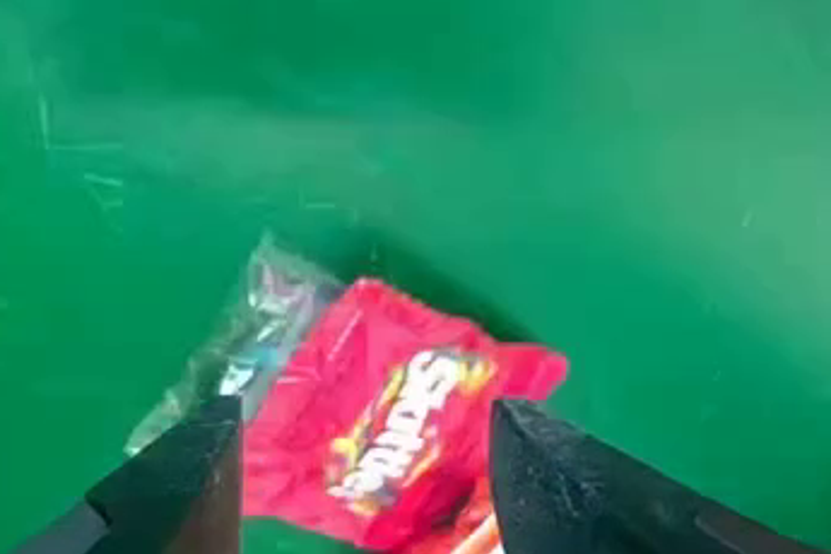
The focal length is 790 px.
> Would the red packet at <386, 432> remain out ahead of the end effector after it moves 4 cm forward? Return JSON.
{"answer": true}
